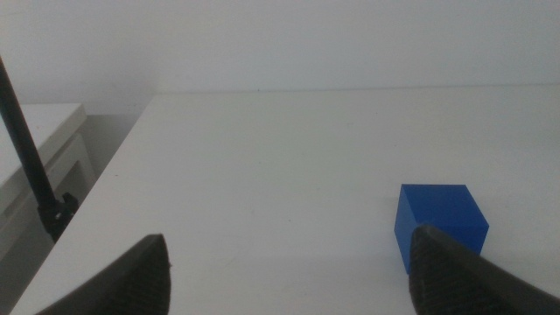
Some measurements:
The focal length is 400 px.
How much does the wrist need to advance for the fingertips to be even with the black rod @ [12, 115] (centimeters)? Answer in a sentence. The black rod @ [12, 115] is 29.2 cm ahead.
What's the range from the camera to the blue cube @ [440, 206] (centimeters)? Tell me briefly. About 29.8 cm.
Tell me the sideways offset of the blue cube @ [440, 206] relative to the end effector. In centimeters, please. Tell me briefly. Approximately 11.7 cm to the right.
You're trying to reach the black rod @ [12, 115]. Move left or right? Tell me briefly. Should be left.
